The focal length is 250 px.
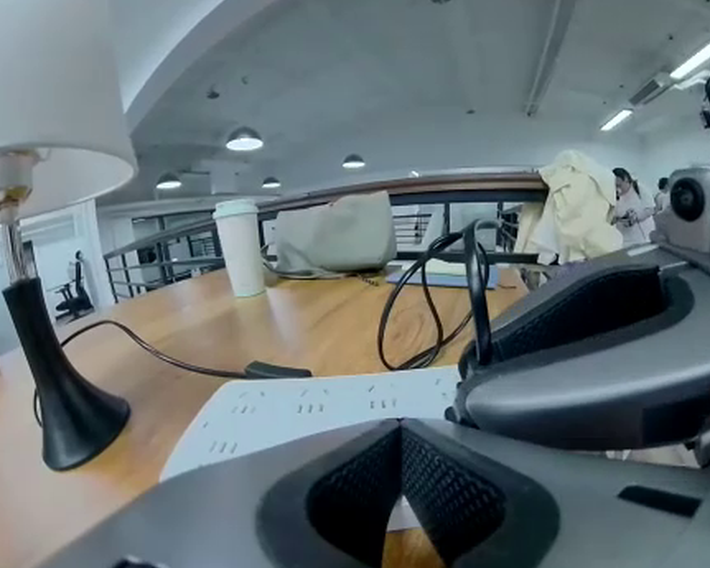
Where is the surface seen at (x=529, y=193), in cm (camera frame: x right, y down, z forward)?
(44.4, -24.7, 52.8)

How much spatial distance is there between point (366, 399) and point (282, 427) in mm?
51

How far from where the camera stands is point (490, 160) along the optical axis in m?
4.563

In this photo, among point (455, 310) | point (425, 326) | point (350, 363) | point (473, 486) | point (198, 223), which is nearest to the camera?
point (473, 486)

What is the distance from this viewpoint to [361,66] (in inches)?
119.60

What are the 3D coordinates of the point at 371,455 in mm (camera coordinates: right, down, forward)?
(4, 61, 78)

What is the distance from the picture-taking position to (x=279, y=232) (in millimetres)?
667

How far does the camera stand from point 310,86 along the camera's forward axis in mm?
3490

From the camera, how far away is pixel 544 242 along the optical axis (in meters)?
0.504

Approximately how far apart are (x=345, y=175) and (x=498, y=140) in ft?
11.618

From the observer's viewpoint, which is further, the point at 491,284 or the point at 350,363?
the point at 491,284

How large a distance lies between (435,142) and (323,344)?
560.6 centimetres

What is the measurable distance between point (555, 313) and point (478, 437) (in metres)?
0.060

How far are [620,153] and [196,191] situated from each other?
966.3 centimetres

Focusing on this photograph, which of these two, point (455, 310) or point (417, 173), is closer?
point (455, 310)

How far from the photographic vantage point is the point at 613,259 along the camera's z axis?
7.0 centimetres

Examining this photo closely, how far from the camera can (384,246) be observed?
0.529 m

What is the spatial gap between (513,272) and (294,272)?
1.669 feet

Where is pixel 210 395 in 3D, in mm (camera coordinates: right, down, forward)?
(-129, 94, 197)

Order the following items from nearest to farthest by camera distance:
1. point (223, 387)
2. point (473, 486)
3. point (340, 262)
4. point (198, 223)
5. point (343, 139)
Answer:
point (473, 486) → point (223, 387) → point (340, 262) → point (198, 223) → point (343, 139)

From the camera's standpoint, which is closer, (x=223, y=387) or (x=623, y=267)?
(x=623, y=267)

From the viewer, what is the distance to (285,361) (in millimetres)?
244

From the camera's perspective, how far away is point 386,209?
0.543 m
